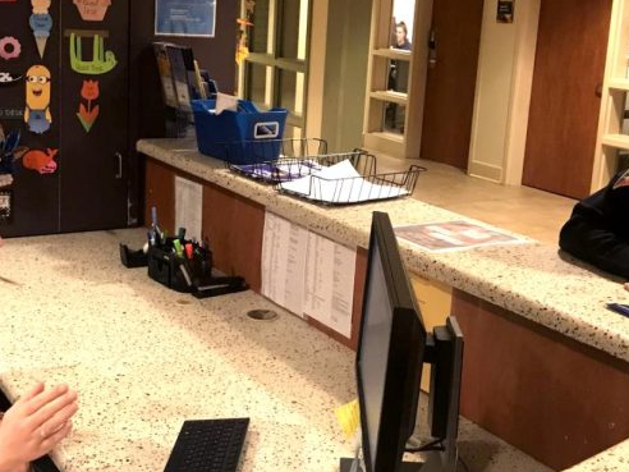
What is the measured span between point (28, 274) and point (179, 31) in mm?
914

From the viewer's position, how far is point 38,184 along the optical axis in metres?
2.65

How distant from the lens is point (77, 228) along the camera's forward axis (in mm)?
2755

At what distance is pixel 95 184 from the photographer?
2746mm

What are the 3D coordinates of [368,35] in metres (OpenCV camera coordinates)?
(0.38, -1.41, 6.25)

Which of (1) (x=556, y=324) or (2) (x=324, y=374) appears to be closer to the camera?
(1) (x=556, y=324)

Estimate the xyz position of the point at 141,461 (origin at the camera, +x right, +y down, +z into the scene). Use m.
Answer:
(-0.28, 0.36, 1.46)

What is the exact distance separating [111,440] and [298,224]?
756mm

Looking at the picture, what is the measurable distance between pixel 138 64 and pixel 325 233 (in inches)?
41.6

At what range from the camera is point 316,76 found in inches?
247

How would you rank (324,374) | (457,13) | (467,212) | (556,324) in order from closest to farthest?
(556,324) < (324,374) < (467,212) < (457,13)

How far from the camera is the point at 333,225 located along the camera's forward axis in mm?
1944

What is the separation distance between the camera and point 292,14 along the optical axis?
7067 millimetres

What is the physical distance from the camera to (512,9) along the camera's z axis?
7.15 meters

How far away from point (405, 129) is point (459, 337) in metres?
7.10

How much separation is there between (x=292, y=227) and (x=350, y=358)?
0.36 metres

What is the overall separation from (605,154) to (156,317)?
5328mm

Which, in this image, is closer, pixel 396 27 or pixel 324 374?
pixel 324 374

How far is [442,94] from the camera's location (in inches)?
313

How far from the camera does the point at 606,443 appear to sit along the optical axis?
56.9 inches

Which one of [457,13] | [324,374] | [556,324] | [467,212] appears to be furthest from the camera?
[457,13]

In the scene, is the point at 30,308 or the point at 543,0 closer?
the point at 30,308

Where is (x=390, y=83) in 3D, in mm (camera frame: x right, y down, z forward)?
(731, -1463, 8562)
